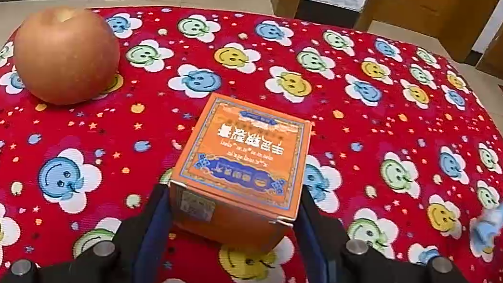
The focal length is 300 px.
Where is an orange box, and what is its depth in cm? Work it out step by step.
Position in the image: (244, 170)
Endpoints: (181, 156), (299, 193)
Apparent span = √((299 - 181)² + (193 - 156)²) = 124 px
Actual span ≈ 4.2 cm
Distance = focal length · actual span / apparent span = 300 · 4.2 / 124 = 10.2 cm
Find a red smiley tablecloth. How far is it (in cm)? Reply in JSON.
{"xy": [358, 105], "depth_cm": 22.8}
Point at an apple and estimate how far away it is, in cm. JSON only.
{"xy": [67, 60], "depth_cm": 15.5}
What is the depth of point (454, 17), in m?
1.581
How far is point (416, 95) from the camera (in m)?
0.259
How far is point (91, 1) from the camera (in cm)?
131.0
